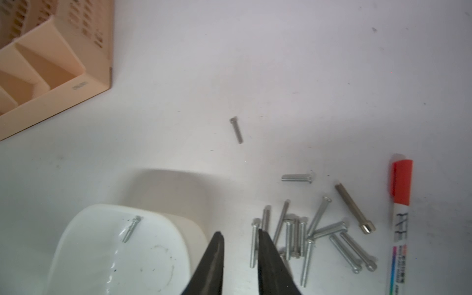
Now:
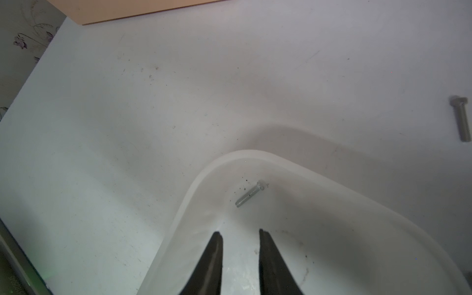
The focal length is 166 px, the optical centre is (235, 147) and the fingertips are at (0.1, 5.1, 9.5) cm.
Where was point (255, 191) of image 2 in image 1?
[133, 225]
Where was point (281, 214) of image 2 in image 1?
[153, 234]
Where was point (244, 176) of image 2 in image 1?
[123, 218]
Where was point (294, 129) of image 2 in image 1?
[153, 170]
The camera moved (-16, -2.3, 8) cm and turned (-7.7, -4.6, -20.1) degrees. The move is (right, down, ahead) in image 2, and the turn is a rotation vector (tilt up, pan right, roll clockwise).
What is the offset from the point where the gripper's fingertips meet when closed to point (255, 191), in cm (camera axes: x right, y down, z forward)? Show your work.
Match in image 1: (133, 225)
Lens distortion: small
Corrected for the turn = (133, 225) rotated by (7.7, 4.6, 20.1) degrees = (139, 163)
Shift in x = 139 − 255 = -116 px
Pixels from centre = 139 − 235 = -96 px
Depth = (focal length × move right − pixels from centre × move ahead) ÷ shift = (166 × (-16) − (-96) × 8) ÷ (-116) = (-2656 − (-768)) ÷ (-116) = -1888 ÷ (-116) = 16.3 cm
Right of the camera ≈ 1.9 cm
Down from the camera ≈ 4.0 cm
Offset = (right, down, depth) − fingertips = (1.9, 4.0, 16.3) − (0.1, 5.1, 9.5) = (1.8, -1.1, 6.8) cm
Between the fingers? no
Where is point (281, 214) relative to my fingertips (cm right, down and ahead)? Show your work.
Match in image 1: (153, 234)
Lens distortion: small
Corrected for the turn = (153, 234) rotated by (7.7, 4.6, 20.1) degrees = (153, 177)
Shift in x = 153 − 281 = -128 px
Pixels from centre = 153 − 235 = -82 px
Depth = (focal length × move right − pixels from centre × move ahead) ÷ shift = (166 × (-16) − (-82) × 8) ÷ (-128) = (-2656 − (-656)) ÷ (-128) = -2000 ÷ (-128) = 15.6 cm
Right of the camera ≈ 4.3 cm
Down from the camera ≈ 6.0 cm
Offset = (right, down, depth) − fingertips = (4.3, 6.0, 15.6) − (0.1, 5.1, 9.5) = (4.2, 0.9, 6.1) cm
Between the fingers? no
